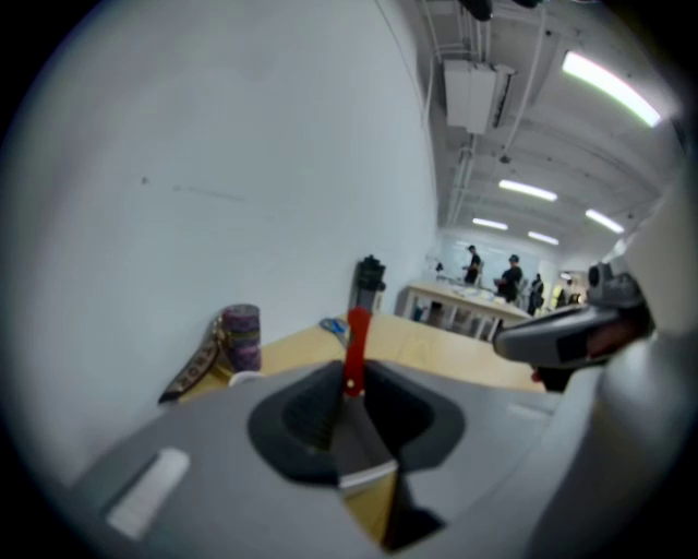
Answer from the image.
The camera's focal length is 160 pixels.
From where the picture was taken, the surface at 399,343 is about 38.4 centimeters away.
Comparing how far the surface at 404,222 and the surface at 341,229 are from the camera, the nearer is the surface at 341,229.
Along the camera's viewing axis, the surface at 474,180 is 283.9 centimeters out.
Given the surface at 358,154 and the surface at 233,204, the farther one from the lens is the surface at 358,154.
